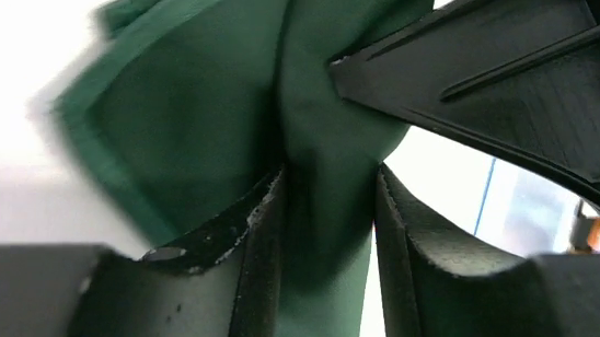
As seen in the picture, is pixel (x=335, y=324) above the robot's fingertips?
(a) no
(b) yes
a

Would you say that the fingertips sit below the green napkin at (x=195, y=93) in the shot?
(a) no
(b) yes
b

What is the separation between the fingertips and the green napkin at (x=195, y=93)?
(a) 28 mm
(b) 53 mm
b

